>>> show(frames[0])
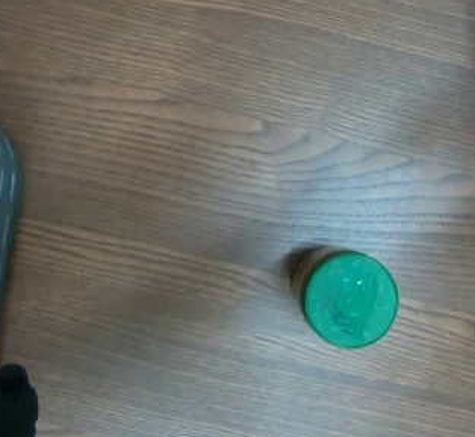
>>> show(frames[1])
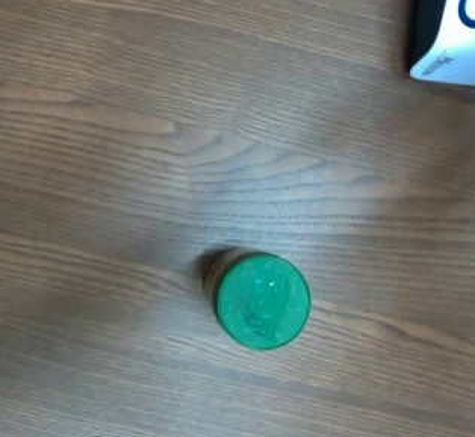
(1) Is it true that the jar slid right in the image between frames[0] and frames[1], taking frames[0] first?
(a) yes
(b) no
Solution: (b)
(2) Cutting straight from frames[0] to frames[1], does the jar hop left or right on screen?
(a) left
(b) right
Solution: (a)
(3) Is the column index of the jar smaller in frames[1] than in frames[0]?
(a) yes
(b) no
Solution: (a)
